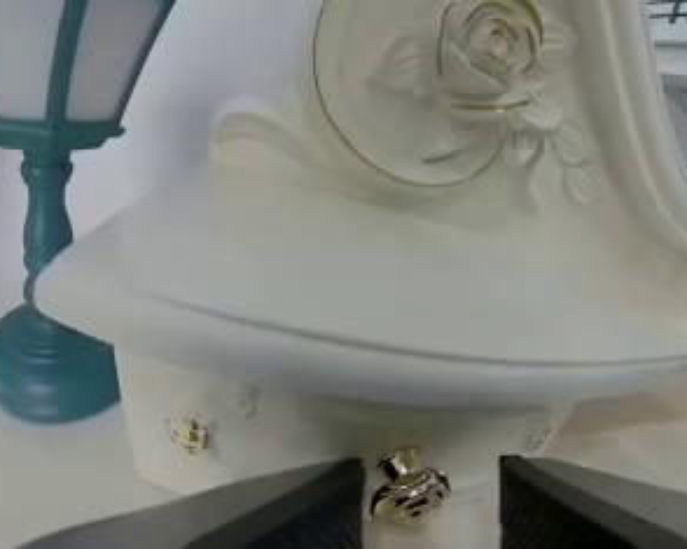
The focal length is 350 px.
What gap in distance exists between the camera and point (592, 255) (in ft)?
0.75

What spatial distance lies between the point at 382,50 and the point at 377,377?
15.4cm

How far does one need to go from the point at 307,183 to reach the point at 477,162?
96 mm

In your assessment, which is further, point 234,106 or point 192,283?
point 234,106

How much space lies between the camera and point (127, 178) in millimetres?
195

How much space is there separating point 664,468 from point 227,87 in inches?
14.44

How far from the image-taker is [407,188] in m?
0.19

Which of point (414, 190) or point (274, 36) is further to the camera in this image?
point (414, 190)

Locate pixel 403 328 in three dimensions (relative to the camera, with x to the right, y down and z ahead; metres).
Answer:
(0.014, 0.013, 0.080)

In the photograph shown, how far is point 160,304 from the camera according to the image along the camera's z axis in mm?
70

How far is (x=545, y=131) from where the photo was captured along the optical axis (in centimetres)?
18.1

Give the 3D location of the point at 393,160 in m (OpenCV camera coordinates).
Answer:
(0.025, -0.061, 0.181)

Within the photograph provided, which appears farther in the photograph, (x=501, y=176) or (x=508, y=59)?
(x=501, y=176)

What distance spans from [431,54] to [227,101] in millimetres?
103

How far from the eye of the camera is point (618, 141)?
17.8 cm

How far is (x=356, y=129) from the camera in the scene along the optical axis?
17.1 centimetres

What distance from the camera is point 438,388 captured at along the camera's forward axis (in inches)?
2.83
